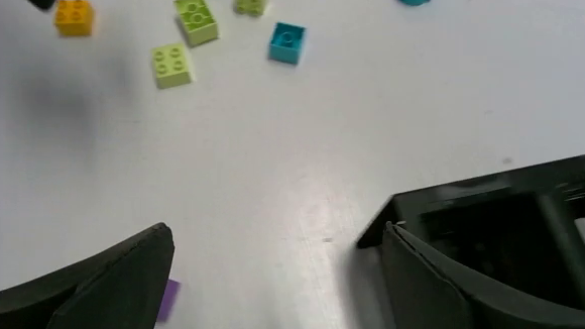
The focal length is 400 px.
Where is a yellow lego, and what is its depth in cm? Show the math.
Location: (75, 13)
Endpoints: (74, 0), (74, 35)
Span in pixels = 35 − 0 = 35 px
Actual span ≈ 3.5 cm
Distance = focal length × actual span / span in pixels = 400 × 3.5 / 35 = 40.0 cm
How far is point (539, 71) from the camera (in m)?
0.42
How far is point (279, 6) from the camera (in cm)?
44.4
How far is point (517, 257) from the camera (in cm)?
26.3
